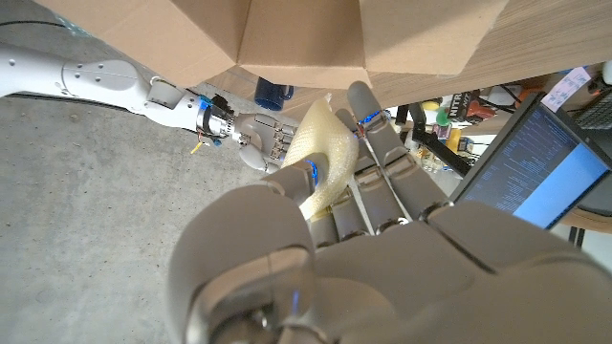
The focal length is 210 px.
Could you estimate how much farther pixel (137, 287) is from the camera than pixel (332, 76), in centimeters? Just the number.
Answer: 50.8
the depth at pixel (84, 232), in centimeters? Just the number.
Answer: 74.8
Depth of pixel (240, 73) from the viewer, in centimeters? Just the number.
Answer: 71.2
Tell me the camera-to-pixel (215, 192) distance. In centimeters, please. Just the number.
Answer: 94.3
